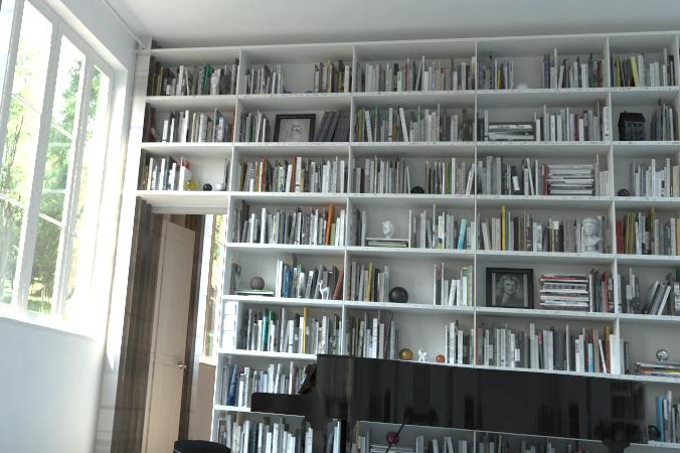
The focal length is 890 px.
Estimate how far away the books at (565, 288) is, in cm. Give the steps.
Edge pixels: (542, 289), (587, 289)
Physical span ≈ 29.2 cm
Span in the image = 587 - 542 = 45 px
Depth = focal length * physical span / span in the image = 890 * 29.2 / 45 = 577.5 cm
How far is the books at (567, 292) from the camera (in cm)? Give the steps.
Edge pixels: (540, 292), (588, 292)
Physical span ≈ 30.9 cm
Span in the image = 588 - 540 = 48 px
Depth = focal length * physical span / span in the image = 890 * 30.9 / 48 = 572.9 cm
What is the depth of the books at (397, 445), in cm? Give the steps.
Edge pixels: (369, 446), (415, 446)
Physical span ≈ 30.1 cm
Span in the image = 415 - 369 = 46 px
Depth = focal length * physical span / span in the image = 890 * 30.1 / 46 = 582.4 cm
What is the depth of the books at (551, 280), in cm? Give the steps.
Edge pixels: (540, 278), (588, 281)
Physical span ≈ 31.0 cm
Span in the image = sqrt((588 - 540)^2 + (281 - 278)^2) = 48 px
Depth = focal length * physical span / span in the image = 890 * 31.0 / 48 = 574.8 cm
